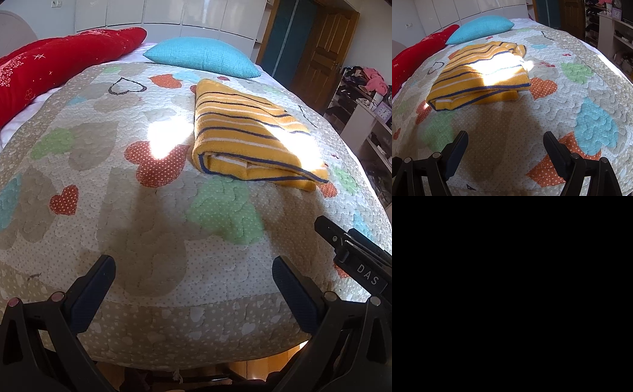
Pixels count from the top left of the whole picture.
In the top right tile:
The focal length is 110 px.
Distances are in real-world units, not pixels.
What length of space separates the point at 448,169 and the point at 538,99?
0.540 feet

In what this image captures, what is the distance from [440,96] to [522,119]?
0.16 meters

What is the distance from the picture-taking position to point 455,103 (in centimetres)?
19.3

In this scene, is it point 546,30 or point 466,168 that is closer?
point 466,168

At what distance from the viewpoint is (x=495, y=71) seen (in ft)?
0.63

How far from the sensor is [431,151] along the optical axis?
141 millimetres

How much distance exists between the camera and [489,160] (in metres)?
0.13

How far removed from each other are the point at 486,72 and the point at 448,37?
103.1cm

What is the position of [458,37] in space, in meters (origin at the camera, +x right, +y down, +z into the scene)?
(-0.329, -0.375, 0.563)

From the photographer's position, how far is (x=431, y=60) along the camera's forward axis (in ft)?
1.78

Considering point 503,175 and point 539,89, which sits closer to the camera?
point 503,175

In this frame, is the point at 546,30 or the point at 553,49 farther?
the point at 546,30

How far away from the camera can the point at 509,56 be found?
20.4 centimetres

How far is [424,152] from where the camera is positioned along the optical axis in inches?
5.50

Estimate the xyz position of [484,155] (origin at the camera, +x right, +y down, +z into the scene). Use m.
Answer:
(-0.038, 0.078, 0.136)

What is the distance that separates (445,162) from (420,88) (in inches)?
16.49

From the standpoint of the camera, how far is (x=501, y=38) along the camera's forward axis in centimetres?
48.4

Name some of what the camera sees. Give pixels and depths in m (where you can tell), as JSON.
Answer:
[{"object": "heart-patterned quilt", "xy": [571, 99], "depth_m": 0.174}, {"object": "turquoise pillow", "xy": [480, 29], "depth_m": 0.556}, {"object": "long red cushion", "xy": [397, 74]}]
